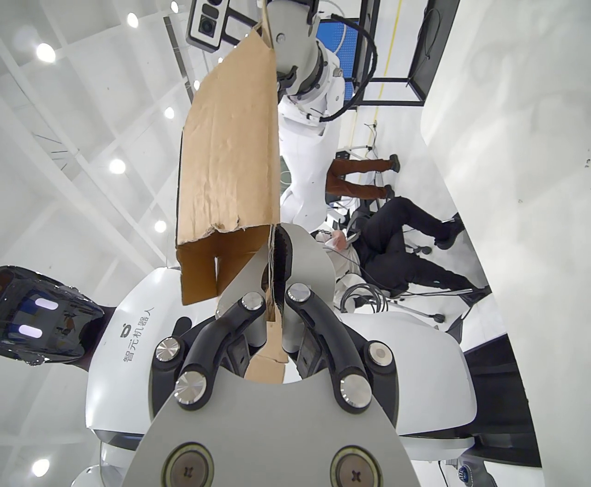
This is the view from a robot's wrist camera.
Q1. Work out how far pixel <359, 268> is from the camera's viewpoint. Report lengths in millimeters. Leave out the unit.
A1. 1085

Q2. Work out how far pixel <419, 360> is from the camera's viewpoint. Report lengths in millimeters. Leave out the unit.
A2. 336

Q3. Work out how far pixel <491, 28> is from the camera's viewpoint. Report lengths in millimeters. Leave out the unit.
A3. 238

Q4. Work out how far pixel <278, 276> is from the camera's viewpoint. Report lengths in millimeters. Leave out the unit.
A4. 116

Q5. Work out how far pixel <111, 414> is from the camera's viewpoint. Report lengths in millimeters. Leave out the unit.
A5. 277

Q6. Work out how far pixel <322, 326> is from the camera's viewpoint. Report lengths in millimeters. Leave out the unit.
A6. 73

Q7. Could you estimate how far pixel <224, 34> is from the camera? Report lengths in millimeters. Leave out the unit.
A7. 223

